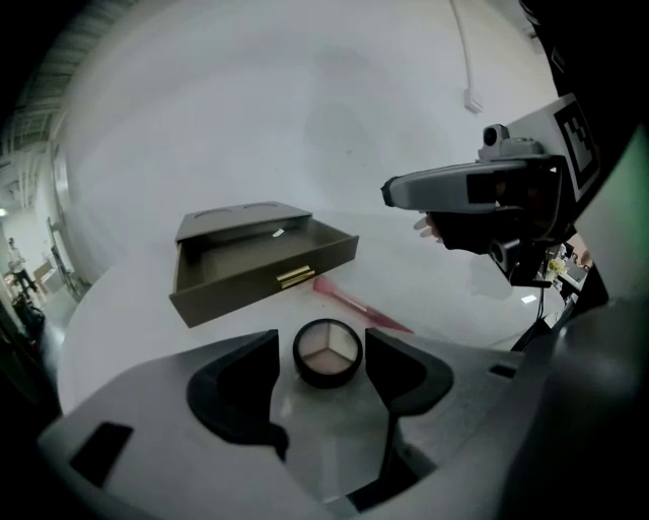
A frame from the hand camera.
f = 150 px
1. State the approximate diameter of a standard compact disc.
About 12 cm
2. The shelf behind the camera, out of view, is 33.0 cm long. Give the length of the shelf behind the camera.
33.0 cm
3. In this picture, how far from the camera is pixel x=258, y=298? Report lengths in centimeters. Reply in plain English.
The image puts pixel x=258, y=298 at a depth of 15.2 cm.
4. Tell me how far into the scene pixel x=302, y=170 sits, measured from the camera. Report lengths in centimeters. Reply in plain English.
Pixel x=302, y=170 appears at a camera distance of 47.9 cm.
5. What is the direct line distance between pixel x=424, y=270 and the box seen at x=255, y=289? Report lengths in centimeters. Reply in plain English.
Going straight from pixel x=424, y=270 to the box seen at x=255, y=289 covers 25.4 cm.
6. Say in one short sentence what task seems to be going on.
Makeup items seem to be getting handled, perhaps to pack them into the open box.
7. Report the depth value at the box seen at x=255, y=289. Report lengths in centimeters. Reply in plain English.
The box seen at x=255, y=289 lies at roughly 14.6 cm from the camera.
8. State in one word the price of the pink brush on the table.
Unknown
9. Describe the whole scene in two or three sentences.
A gripper with dark jaws is over a white table, with a round compact holding a three-part palette near its jaws. A pink brush and an open dark box with a gold-coloured clasp or handle lie beyond it. A second gripper-like device reaches in from the right, in front of a plain white wall.
